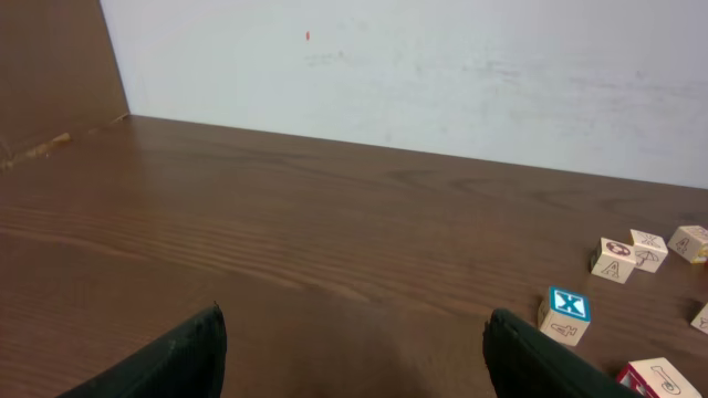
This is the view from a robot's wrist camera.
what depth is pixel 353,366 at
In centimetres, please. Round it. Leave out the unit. 27
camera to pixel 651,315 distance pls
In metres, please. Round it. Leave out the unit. 0.33
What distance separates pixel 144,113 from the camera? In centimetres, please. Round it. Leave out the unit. 67
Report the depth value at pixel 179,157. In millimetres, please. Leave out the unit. 539
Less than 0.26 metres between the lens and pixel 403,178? no
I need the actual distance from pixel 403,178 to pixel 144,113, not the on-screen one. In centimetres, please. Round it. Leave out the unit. 50
